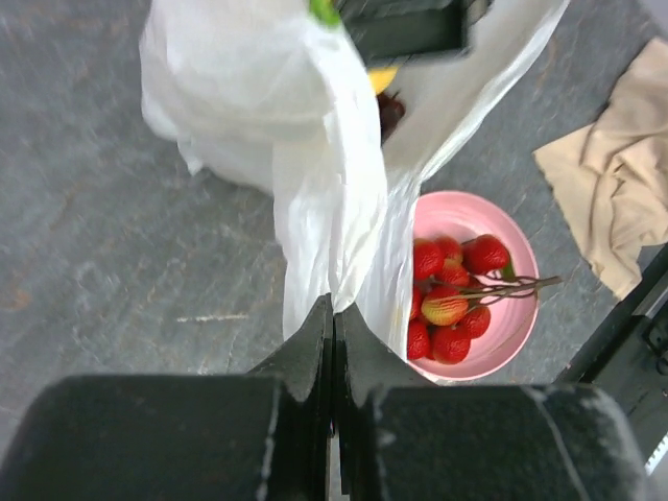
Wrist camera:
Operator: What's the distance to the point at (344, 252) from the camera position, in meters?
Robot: About 0.140 m
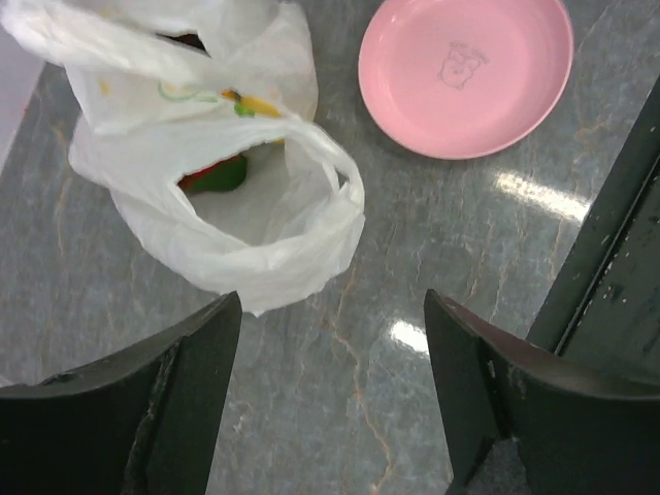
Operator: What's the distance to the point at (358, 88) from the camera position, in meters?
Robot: About 0.443 m
